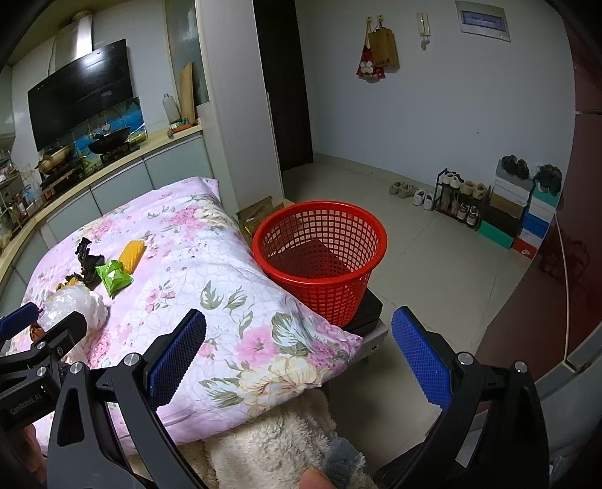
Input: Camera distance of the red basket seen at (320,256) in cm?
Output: 49.4
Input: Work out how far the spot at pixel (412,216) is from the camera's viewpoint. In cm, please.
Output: 152.9
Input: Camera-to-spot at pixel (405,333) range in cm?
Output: 9.2
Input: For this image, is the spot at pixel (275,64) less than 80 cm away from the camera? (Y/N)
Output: N
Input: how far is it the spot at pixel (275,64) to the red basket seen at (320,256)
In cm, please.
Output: 221.9
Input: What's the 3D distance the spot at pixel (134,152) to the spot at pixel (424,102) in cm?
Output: 201.3
